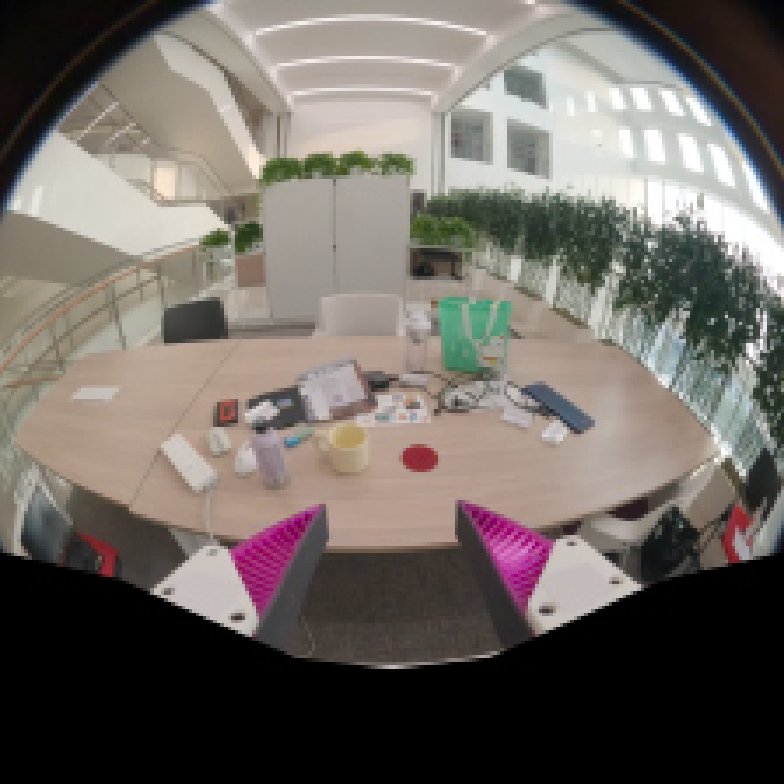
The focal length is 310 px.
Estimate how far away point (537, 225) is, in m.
3.26
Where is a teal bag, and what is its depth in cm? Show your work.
Pixel: (474, 330)
Edges: (442, 336), (509, 336)
Span in pixels = 509 − 442 = 67 px
Physical span ≈ 24.0 cm
Distance = focal length × physical span ÷ span in pixels = 310 × 24.0 ÷ 67 = 111.0 cm
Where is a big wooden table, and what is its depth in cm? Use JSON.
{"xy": [141, 439], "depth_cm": 69.7}
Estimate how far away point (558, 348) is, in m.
1.43
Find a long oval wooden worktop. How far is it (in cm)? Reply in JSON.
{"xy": [141, 477], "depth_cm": 57.6}
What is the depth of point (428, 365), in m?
1.16
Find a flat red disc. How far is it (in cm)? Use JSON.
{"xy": [421, 456], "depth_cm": 75.1}
